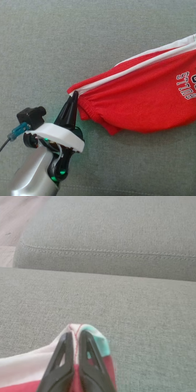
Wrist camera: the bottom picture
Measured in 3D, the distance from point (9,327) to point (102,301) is 9.6cm.
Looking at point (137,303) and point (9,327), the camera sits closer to point (9,327).
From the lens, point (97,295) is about 23.4cm away.
